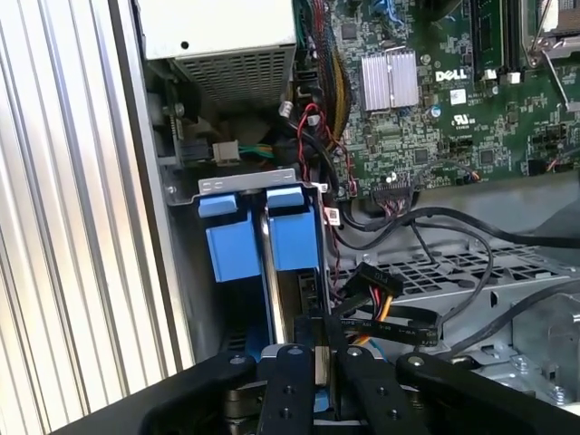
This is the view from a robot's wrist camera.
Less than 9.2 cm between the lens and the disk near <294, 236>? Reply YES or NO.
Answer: NO
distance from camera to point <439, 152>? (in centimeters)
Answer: 30.3 cm
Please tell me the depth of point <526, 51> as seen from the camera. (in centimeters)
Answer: 29.4 cm
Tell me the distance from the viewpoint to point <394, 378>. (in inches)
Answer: 3.7 in
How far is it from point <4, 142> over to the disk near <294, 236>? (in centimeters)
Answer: 29.0 cm
